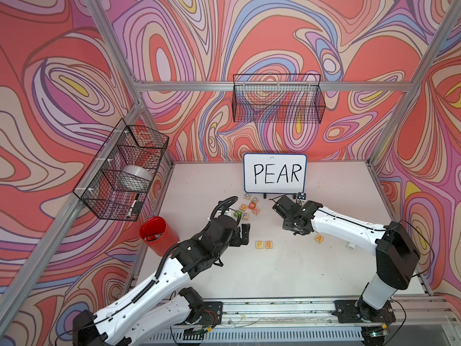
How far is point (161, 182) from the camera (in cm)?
118.3
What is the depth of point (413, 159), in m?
0.921
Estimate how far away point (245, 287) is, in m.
0.836
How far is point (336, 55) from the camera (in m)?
0.851
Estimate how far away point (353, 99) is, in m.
0.989
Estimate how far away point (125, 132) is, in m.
0.811
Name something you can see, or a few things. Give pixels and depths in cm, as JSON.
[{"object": "white tape roll", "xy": [133, 177], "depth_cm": 70.7}, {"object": "red plastic cup", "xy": [153, 229], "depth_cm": 81.8}, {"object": "aluminium base rail", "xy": [310, 322], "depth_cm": 73.8}]
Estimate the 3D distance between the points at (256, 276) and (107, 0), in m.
1.106
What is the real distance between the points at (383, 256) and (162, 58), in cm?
99.4
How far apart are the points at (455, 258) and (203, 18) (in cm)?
122.2
